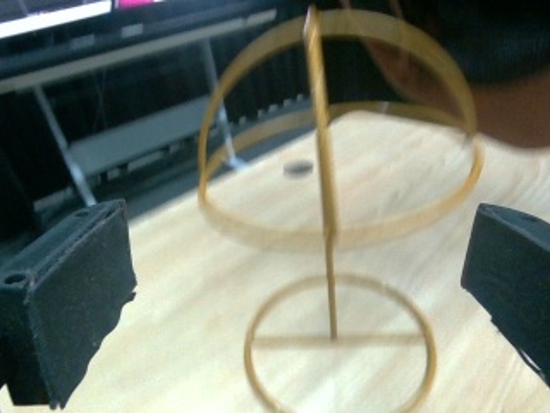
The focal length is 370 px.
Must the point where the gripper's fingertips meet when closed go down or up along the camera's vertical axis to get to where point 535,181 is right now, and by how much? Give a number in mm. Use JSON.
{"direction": "up", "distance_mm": 40}

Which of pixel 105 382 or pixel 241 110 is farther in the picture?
pixel 241 110

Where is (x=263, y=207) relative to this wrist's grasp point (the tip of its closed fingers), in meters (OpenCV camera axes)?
(-0.022, -0.006, 0.415)

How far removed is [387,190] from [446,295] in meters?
0.19

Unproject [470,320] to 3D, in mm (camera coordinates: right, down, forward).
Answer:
(168, 99, 325)

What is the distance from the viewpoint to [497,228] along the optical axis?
85mm

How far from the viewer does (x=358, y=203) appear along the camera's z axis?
0.50 meters

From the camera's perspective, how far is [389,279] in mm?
380

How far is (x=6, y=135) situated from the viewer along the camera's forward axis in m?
1.71

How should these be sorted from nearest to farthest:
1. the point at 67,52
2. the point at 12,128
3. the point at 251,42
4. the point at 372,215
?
the point at 372,215
the point at 67,52
the point at 12,128
the point at 251,42

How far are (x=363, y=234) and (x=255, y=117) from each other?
2304 mm

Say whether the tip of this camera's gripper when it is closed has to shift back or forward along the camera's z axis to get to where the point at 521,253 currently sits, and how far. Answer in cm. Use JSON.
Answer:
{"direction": "back", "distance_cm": 3.5}

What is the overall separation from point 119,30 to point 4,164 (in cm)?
70.6

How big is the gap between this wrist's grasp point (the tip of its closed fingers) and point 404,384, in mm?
233

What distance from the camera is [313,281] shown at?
0.39 metres

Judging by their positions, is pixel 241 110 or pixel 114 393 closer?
pixel 114 393

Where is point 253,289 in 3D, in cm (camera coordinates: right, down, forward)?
(-2.3, 8.8, 39.5)

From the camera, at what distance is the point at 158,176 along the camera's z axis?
82.85 inches

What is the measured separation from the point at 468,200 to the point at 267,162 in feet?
1.04

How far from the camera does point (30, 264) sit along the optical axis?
6.4cm

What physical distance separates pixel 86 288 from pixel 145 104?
2088mm

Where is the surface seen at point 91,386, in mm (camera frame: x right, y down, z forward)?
(-161, 158, 321)

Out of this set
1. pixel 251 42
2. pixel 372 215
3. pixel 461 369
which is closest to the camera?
pixel 461 369

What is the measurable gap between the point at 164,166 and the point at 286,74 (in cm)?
111.2

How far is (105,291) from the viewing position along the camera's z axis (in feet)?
0.27

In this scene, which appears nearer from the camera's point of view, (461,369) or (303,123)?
(461,369)

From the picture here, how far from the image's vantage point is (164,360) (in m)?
0.34
